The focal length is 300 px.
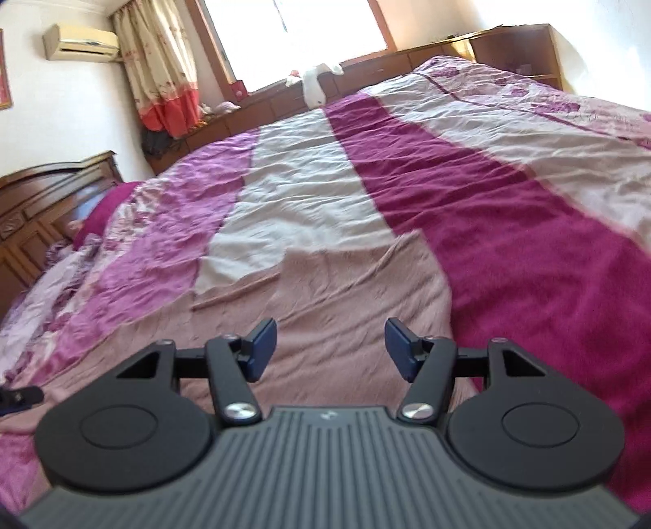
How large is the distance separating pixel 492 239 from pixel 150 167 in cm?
270.1

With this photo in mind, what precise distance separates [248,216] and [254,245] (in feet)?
0.462

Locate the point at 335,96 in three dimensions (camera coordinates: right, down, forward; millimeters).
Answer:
(32, -1151, 2045)

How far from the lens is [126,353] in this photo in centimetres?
30.2

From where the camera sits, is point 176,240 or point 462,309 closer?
point 462,309

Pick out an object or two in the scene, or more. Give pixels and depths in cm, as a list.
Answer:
- sweater (346, 285): 26.1 cm
- wooden ledge (366, 77): 200.6 cm
- bedspread (468, 195): 31.4 cm
- white soft toy (313, 84): 195.6 cm

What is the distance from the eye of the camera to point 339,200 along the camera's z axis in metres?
0.444

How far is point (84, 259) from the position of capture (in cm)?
82.3

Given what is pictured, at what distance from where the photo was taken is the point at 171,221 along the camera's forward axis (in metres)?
0.797

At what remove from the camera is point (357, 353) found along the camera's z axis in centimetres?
19.8

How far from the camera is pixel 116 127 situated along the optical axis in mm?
1842

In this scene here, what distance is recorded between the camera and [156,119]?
6.784ft

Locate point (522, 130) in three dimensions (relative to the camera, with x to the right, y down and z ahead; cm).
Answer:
(32.2, -20.2, 40.6)

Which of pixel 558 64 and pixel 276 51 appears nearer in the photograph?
pixel 558 64

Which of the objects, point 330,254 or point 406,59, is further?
point 406,59

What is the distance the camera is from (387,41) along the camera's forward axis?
2.190 metres

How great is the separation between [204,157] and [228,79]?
1.634 meters

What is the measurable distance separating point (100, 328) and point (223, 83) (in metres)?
2.607
